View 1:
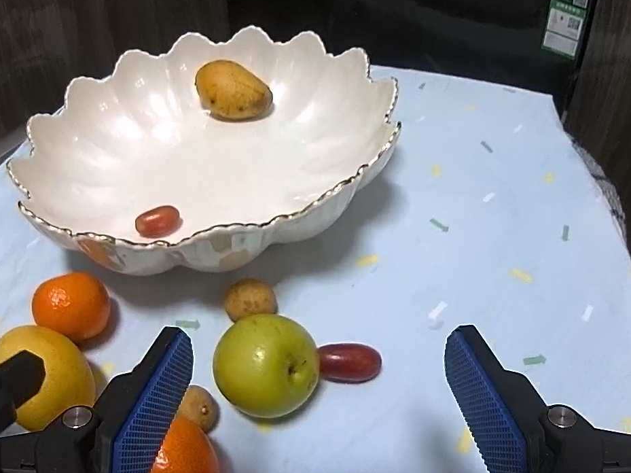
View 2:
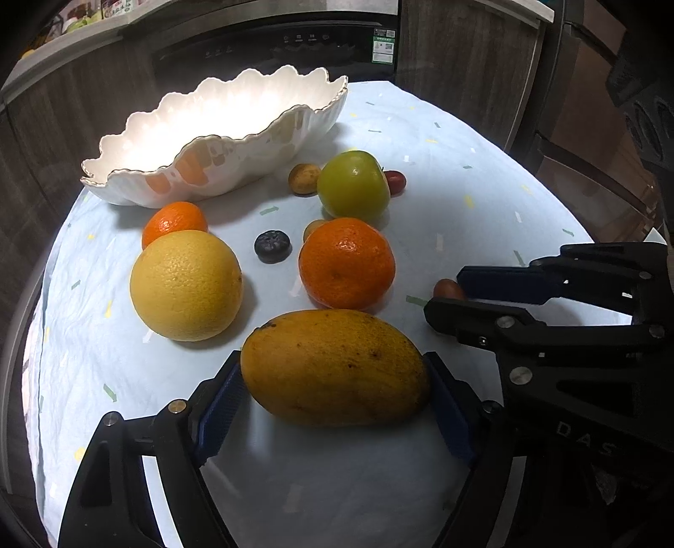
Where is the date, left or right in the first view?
Left.
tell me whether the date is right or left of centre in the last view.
Right.
